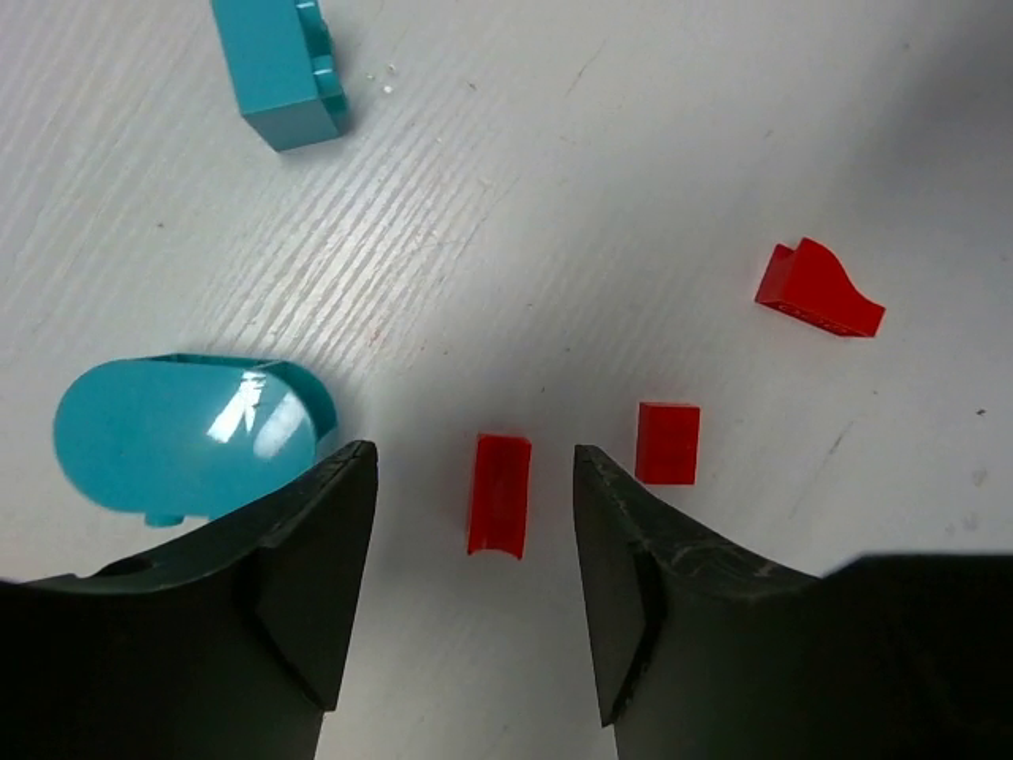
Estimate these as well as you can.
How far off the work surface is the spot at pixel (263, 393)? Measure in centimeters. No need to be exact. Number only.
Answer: 3
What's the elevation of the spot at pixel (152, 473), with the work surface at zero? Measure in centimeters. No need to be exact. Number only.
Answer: 3
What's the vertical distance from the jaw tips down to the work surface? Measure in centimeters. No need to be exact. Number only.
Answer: 4
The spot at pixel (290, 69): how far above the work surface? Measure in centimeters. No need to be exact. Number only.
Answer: 3
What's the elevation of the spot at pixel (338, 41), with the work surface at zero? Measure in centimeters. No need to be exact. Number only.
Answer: 0
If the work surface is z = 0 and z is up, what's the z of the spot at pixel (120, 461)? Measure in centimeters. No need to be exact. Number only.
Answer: 3
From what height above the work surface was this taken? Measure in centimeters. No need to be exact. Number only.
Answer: 19
